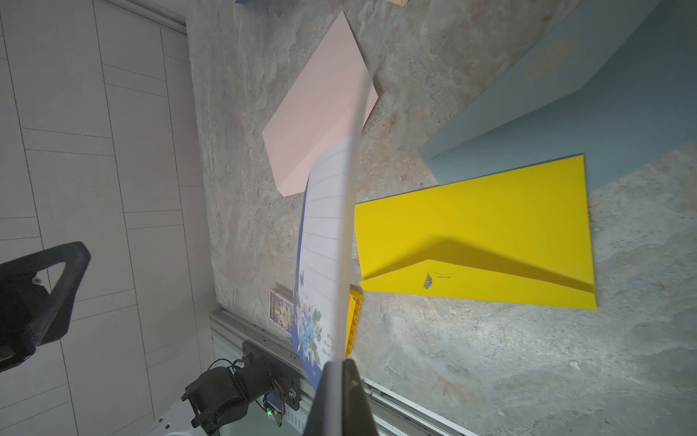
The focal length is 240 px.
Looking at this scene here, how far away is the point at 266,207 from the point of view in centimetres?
47.5

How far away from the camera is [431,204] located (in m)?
0.264

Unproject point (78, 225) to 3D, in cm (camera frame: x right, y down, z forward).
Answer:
(-57.3, -1.3, 53.8)

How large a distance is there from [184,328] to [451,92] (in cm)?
81.4

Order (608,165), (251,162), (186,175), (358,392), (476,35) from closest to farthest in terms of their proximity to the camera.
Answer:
(358,392) → (608,165) → (476,35) → (251,162) → (186,175)

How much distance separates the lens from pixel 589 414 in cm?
19.8

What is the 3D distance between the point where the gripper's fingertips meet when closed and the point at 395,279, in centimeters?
20.9

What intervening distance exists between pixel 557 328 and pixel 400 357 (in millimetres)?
168

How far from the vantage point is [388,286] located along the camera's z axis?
30.3cm

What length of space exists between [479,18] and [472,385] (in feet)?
1.087

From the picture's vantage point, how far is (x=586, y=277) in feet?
0.621

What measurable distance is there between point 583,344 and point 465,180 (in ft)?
0.511

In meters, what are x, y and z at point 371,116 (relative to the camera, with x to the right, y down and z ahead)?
(0.041, -0.131, 0.300)

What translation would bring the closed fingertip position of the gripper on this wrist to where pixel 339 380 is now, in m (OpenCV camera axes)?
(0.000, -0.005, -0.015)

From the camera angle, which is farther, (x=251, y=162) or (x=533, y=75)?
(x=251, y=162)

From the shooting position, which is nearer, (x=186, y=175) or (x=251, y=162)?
(x=251, y=162)

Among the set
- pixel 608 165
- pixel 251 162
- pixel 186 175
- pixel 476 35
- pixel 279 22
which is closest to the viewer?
pixel 608 165

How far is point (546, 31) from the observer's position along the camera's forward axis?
0.621ft

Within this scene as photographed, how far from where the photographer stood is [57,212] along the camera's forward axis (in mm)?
515

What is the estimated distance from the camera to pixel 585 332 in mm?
194

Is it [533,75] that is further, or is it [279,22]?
[279,22]

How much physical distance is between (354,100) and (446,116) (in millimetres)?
120

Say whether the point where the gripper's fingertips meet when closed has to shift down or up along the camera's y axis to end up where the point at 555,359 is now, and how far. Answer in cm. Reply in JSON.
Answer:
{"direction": "down", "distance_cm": 5.2}

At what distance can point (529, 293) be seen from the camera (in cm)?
21.2

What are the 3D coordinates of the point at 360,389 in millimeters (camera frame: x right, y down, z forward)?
(7, 46, 77)

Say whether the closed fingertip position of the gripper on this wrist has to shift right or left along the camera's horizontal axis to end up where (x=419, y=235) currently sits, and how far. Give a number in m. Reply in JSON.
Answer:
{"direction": "right", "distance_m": 0.092}

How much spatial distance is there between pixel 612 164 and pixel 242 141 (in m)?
0.530
